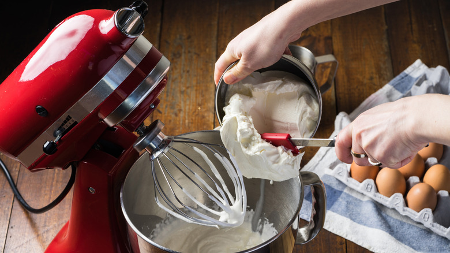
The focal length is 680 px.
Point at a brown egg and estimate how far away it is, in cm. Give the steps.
Position in the image: (422, 197)
Opposite edges: (406, 199), (437, 195)
Apparent size = sqrt((437 - 406)**2 + (199 - 195)**2) = 31 px
Actual size ~ 5.1 cm
Distance from the camera = focal length * actual size / apparent size = 680 * 5.1 / 31 = 111.9 cm
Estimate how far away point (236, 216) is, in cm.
98.8
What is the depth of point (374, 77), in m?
1.396
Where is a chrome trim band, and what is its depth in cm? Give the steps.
Position in the image: (90, 98)
Opposite edges: (22, 163), (150, 43)
Apparent size = sqrt((150 - 22)**2 + (163 - 43)**2) = 175 px
Actual size ~ 22.9 cm
Distance from the camera = focal length * actual size / apparent size = 680 * 22.9 / 175 = 89.0 cm
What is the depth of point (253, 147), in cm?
95.5
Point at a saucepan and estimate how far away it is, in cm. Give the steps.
Position in the image: (291, 66)
Opposite edges: (216, 96), (337, 63)
Apparent size = sqrt((337 - 216)**2 + (96 - 63)**2) = 125 px
Actual size ~ 19.2 cm
Distance from the camera = focal length * actual size / apparent size = 680 * 19.2 / 125 = 104.4 cm
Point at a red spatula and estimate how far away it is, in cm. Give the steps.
Position in the image: (296, 141)
Opposite edges: (261, 137), (334, 144)
Apparent size = sqrt((334 - 261)**2 + (144 - 137)**2) = 73 px
Actual size ~ 10.1 cm
Distance from the camera = focal length * actual size / apparent size = 680 * 10.1 / 73 = 94.1 cm
